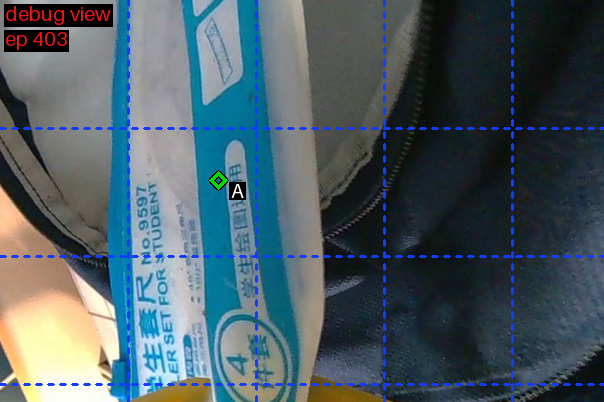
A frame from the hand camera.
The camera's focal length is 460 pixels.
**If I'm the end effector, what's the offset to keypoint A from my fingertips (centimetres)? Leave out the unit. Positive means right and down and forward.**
(-0.6, -4.1, 1.6)

